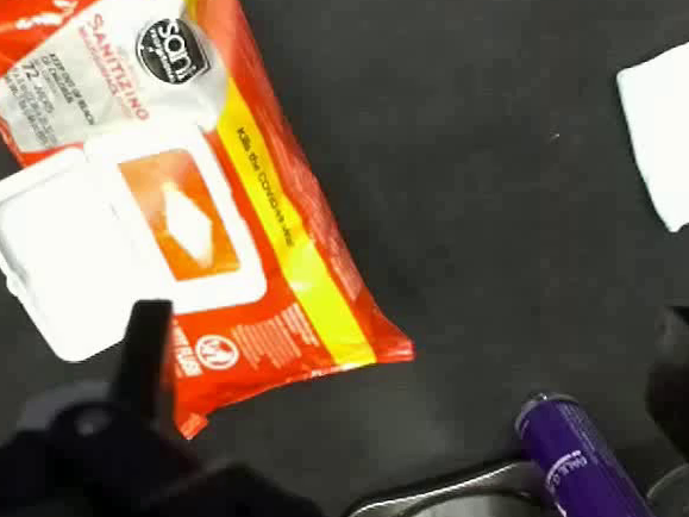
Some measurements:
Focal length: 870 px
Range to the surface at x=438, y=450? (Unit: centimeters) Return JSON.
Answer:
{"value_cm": 63.6}
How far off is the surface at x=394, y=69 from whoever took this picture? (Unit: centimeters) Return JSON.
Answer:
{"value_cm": 48.1}
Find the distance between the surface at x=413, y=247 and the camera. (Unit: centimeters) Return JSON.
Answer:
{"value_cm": 54.3}
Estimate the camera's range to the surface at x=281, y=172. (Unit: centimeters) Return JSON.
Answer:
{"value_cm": 44.3}
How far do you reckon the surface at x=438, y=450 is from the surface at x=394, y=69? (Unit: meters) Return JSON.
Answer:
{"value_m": 0.289}
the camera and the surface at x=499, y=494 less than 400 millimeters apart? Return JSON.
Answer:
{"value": false}
